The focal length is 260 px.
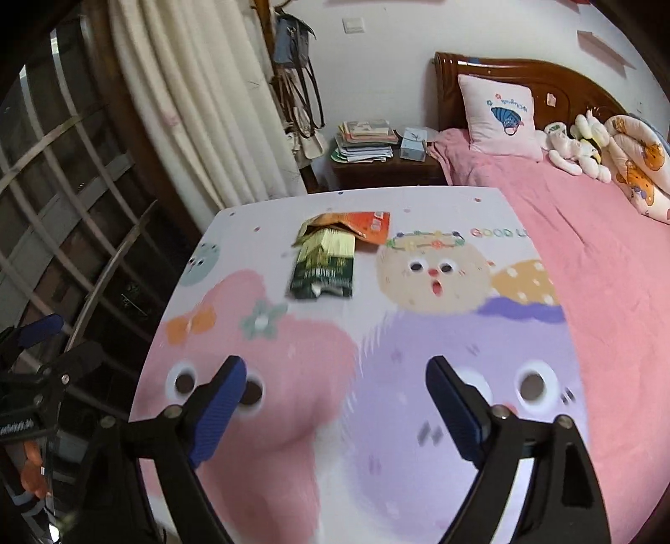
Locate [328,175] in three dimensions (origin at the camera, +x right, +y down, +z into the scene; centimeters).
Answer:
(-4.2, -62.4, 133.7)

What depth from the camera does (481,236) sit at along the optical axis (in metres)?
0.372

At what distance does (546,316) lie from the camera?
0.866 ft

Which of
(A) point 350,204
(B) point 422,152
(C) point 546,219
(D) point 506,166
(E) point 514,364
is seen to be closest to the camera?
(E) point 514,364

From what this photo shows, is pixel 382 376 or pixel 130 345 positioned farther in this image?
pixel 130 345

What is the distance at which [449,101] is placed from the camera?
0.861 m

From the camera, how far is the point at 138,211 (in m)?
0.545

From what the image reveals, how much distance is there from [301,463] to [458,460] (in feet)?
0.545

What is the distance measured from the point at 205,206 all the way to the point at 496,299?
2.255ft

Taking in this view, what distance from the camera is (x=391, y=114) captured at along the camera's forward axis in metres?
1.047

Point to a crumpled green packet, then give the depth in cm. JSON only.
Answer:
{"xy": [325, 268], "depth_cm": 33.6}

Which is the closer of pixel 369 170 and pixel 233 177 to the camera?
pixel 233 177

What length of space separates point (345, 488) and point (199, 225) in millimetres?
690

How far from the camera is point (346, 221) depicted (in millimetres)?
370

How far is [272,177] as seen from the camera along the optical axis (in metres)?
0.747

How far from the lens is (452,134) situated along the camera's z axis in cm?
88.7

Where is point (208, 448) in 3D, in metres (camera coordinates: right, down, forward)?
(-0.043, 0.055, 0.067)

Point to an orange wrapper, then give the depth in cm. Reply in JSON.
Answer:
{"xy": [360, 226], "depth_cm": 37.8}

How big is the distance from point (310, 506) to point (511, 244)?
46.5 cm
